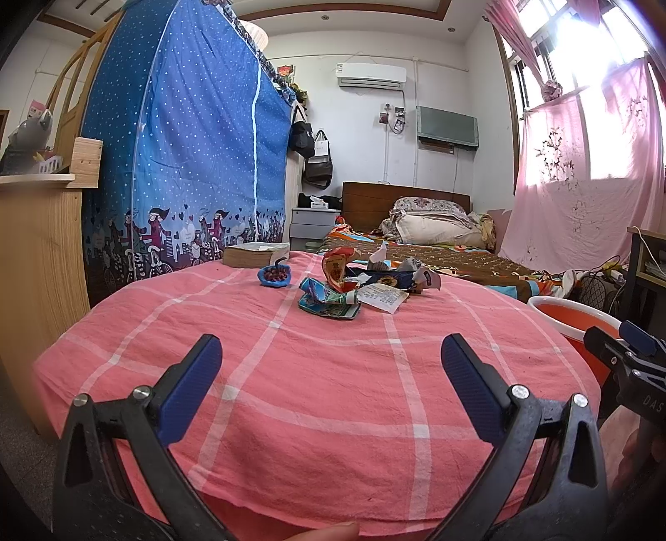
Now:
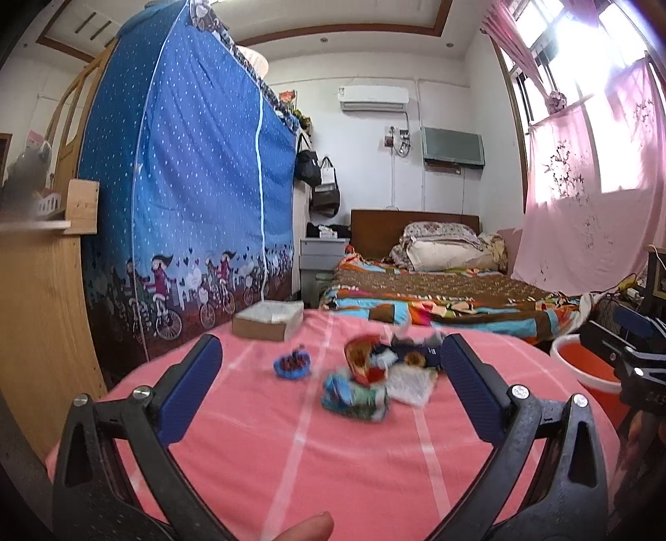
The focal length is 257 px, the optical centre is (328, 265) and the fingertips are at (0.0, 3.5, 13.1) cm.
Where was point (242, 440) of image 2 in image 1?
[223, 320]
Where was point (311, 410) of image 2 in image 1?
[288, 308]
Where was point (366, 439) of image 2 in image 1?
[337, 331]
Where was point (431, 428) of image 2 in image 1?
[399, 327]
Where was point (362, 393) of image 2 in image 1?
[335, 294]
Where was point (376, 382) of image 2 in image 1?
[350, 291]
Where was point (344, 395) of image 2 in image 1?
[319, 295]
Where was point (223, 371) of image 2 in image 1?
[212, 284]
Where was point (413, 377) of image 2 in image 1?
[385, 291]
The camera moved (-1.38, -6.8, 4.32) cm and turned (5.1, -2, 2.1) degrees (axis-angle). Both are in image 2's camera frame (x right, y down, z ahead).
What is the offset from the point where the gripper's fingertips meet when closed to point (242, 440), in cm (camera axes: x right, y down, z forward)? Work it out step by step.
Same point in image 1: (223, 320)
Lens distortion: too large to triangulate
Estimated depth ≈ 15.8 cm
Right of the camera ≈ -6.7 cm
Down from the camera ≈ 13.6 cm
Offset = (right, down, depth) − fingertips = (-6.7, 13.6, 15.8) − (0.0, 3.5, 13.1) = (-6.7, 10.1, 2.7) cm
Between the fingers? no
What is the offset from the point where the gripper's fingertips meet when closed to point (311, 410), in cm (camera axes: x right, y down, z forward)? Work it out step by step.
Same point in image 1: (288, 308)
Lens distortion: too large to triangulate
Estimated depth ≈ 21.4 cm
Right of the camera ≈ -1.6 cm
Down from the camera ≈ 13.7 cm
Offset = (right, down, depth) − fingertips = (-1.6, 13.7, 21.4) − (0.0, 3.5, 13.1) = (-1.6, 10.2, 8.3) cm
Between the fingers? no
